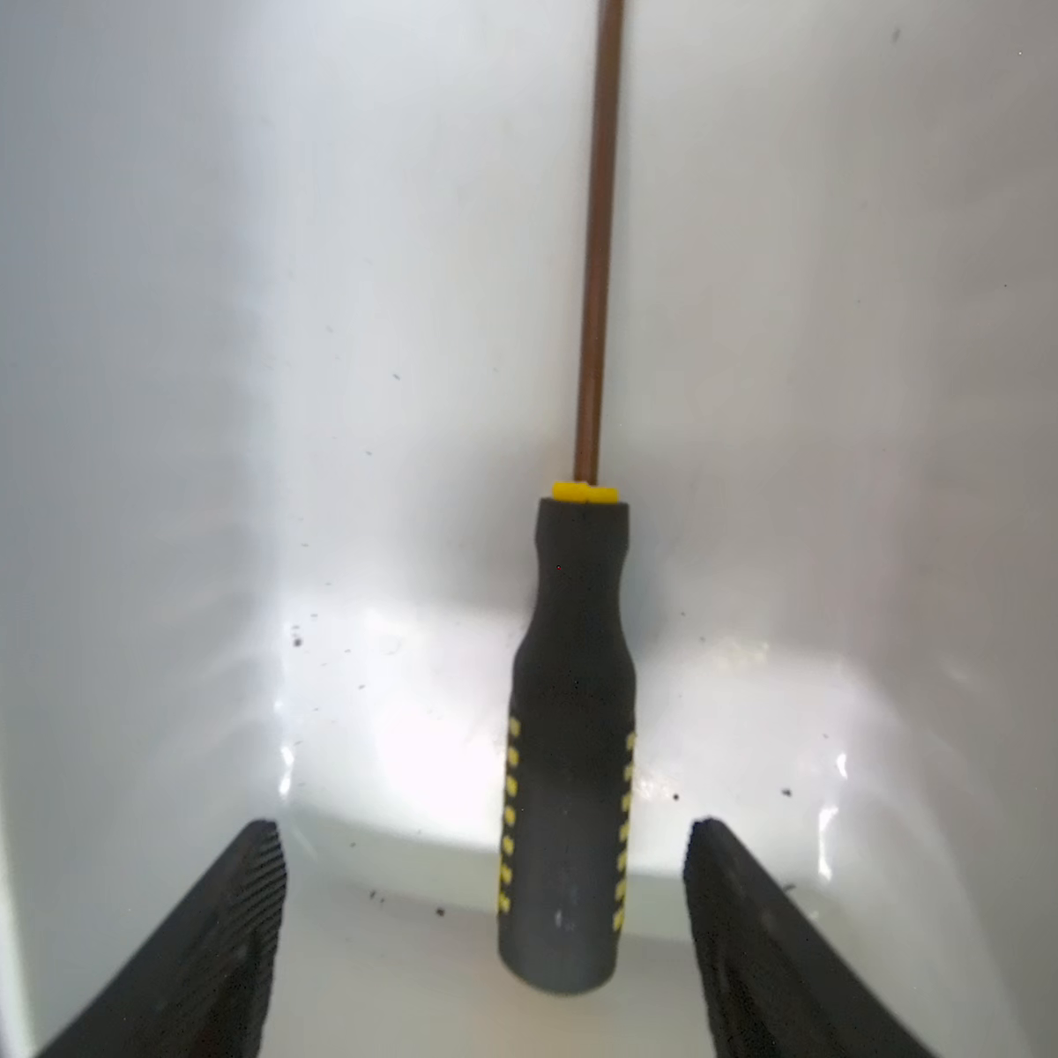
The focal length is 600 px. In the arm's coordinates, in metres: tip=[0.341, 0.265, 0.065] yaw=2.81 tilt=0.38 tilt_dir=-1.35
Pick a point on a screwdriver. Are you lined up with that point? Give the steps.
Screwdriver: at (570, 696)
Where the gripper would land: (518, 771)
Error right in the image ~ 0.011 m
Error up in the image ~ 0.015 m
Image right, in the arm's axes = (cos(yaw), sin(yaw)) = (cos(2.81), sin(2.81)) = (-0.946, 0.326)
Image up, in the arm's axes = (-sin(yaw), cos(yaw)) = (-0.326, -0.946)
Move = error right * image right + error up * image up = 0.011 * (-0.946, 0.326) + 0.015 * (-0.326, -0.946) = (-0.015, -0.011) m
Target = tip + move = (0.341, 0.265) + (-0.015, -0.011) = (0.326, 0.254) m
Length of the move = sqrt((-0.015)**2 + (-0.011)**2) = 0.019 m
Lined up (within 0.02 m)? 0.019 < 0.02, so yes
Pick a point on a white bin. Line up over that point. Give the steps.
White bin: at (218, 509)
Where the gripper would land: (518, 771)
Error right in the image ~ -0.070 m
Error up in the image ~ 0.046 m
Image right, in the arm's axes = (cos(yaw), sin(yaw)) = (cos(2.81), sin(2.81)) = (-0.946, 0.326)
Image up, in the arm's axes = (-sin(yaw), cos(yaw)) = (-0.326, -0.946)
Move = error right * image right + error up * image up = -0.070 * (-0.946, 0.326) + 0.046 * (-0.326, -0.946) = (0.051, -0.066) m
Target = tip + move = (0.341, 0.265) + (0.051, -0.066) = (0.392, 0.199) m
Length of the move = sqrt(0.051**2 + (-0.066)**2) = 0.083 m
Already lined up (within 0.02 m)? 0.083 >= 0.02, so no
